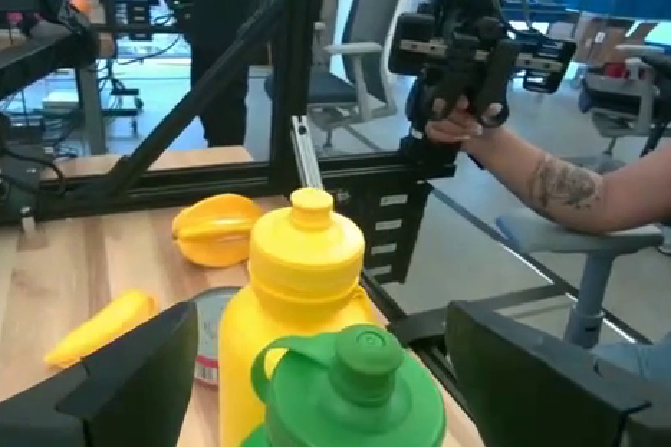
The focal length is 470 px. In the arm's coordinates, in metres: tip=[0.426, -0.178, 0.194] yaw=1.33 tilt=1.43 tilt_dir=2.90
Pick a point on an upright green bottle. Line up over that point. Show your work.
Upright green bottle: pixel (336, 423)
Where the gripper would land: (318, 404)
Error right in the image ≈ 0.005 m
Error up in the image ≈ -0.004 m
Image right, in the arm's axes = (cos(yaw), sin(yaw)) = (cos(1.33), sin(1.33)) = (0.238, 0.971)
Image up, in the arm's axes = (-sin(yaw), cos(yaw)) = (-0.971, 0.238)
Move = error right · image right + error up · image up = 0.005 · (0.238, 0.971) + (-0.004) · (-0.971, 0.238) = (0.005, 0.004) m
New position = tip + move = (0.426, -0.178) + (0.005, 0.004) = (0.431, -0.174) m
Length of the move = √(0.005² + 0.004²) = 0.006 m
Lined up before moving (within 0.02 m)? 0.006 < 0.02, so yes
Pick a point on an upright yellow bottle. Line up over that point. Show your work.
Upright yellow bottle: pixel (290, 288)
Where the gripper would land: (318, 404)
Error right in the image ≈ -0.007 m
Error up in the image ≈ 0.064 m
Image right, in the arm's axes = (cos(yaw), sin(yaw)) = (cos(1.33), sin(1.33)) = (0.238, 0.971)
Image up, in the arm's axes = (-sin(yaw), cos(yaw)) = (-0.971, 0.238)
Move = error right · image right + error up · image up = -0.007 · (0.238, 0.971) + 0.064 · (-0.971, 0.238) = (-0.064, 0.008) m
New position = tip + move = (0.426, -0.178) + (-0.064, 0.008) = (0.362, -0.170) m
Length of the move = √((-0.064)² + 0.008²) = 0.064 m
Lined up before moving (within 0.02 m)? 0.064 ≥ 0.02, so no
